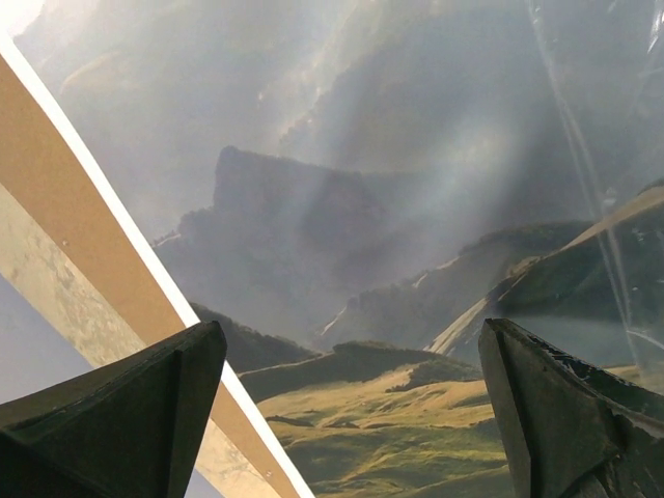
By how much does the camera's distance to pixel (250, 193) exceed its distance to pixel (476, 200)?
Roughly 0.048 m farther from the camera.

Pixel (286, 171): more than 0.091 m from the lens or not?
yes

hey which is further back, the backing board at (55, 208) or pixel (115, 147)
Looks like the backing board at (55, 208).

